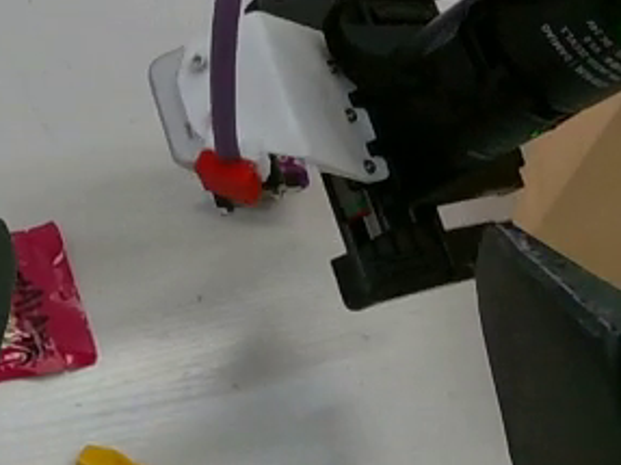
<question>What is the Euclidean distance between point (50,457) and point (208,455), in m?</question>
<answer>0.075</answer>
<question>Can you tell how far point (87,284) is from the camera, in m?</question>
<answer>0.466</answer>
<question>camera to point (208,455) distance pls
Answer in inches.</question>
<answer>16.8</answer>
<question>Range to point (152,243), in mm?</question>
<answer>491</answer>
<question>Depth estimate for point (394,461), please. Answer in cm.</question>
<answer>44.6</answer>
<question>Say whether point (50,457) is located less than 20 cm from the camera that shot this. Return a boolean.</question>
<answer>false</answer>
